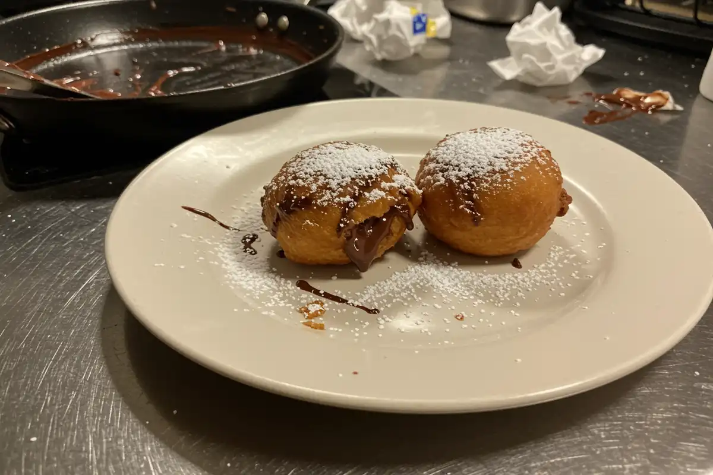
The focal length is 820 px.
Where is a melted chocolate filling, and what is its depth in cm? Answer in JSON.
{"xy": [373, 236], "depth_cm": 34.9}
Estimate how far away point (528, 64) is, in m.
0.576
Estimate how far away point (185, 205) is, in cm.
37.5
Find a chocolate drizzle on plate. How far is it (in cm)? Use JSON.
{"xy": [333, 297], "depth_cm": 34.4}
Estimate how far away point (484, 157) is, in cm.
35.7
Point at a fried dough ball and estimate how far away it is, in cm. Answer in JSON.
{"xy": [339, 204], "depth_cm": 34.3}
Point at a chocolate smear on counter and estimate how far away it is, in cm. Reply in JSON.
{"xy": [624, 104], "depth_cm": 55.4}
